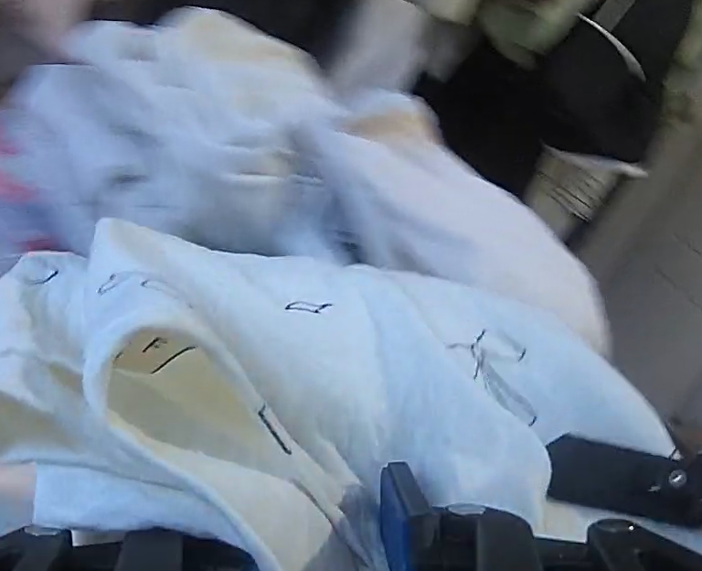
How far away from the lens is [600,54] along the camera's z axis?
1.25 m

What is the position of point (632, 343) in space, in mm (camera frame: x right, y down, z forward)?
(1326, 262, 3010)

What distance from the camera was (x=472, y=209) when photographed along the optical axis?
0.51 metres

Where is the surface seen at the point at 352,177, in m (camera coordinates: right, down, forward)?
(0.001, -0.072, 0.453)

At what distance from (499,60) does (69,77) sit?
1.04 m

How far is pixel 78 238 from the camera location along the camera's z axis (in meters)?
0.47

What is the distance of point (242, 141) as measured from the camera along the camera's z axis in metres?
0.45

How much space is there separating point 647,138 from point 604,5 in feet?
1.05

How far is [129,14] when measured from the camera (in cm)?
87.8

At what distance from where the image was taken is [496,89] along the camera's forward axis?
4.650 ft

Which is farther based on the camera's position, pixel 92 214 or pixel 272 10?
pixel 272 10

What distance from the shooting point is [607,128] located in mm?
1321

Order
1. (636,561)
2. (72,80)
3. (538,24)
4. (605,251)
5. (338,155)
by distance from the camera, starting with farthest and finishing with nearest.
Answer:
(605,251)
(538,24)
(72,80)
(338,155)
(636,561)

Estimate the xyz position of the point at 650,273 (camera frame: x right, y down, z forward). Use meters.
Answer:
(1.423, -0.069, 3.028)

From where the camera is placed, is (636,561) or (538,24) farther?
(538,24)

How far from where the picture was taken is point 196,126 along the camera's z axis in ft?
1.54

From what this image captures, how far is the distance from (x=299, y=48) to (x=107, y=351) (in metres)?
1.09

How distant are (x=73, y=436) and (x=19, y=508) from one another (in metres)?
0.21

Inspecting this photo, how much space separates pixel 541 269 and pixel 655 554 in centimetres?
43.8

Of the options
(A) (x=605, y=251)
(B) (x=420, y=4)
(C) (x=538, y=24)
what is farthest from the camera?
(A) (x=605, y=251)

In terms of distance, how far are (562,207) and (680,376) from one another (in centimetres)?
103.2

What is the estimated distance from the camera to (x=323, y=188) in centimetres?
45.9

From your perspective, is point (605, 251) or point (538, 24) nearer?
point (538, 24)
